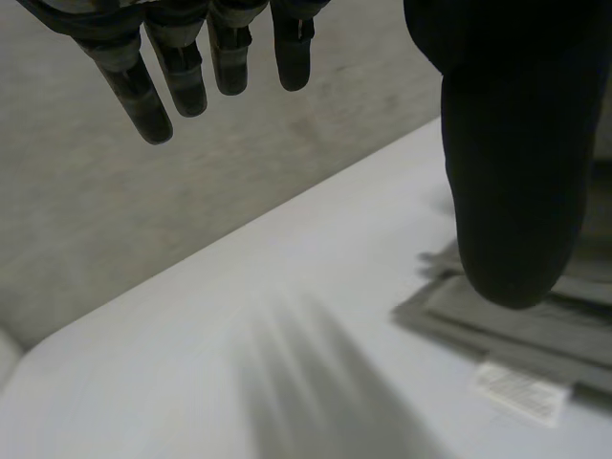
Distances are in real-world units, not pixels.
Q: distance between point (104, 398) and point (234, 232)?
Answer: 34 cm
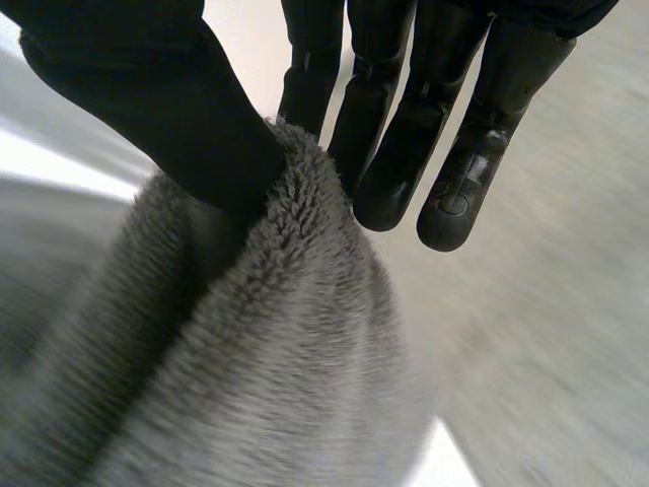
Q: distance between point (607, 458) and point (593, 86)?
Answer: 51 cm
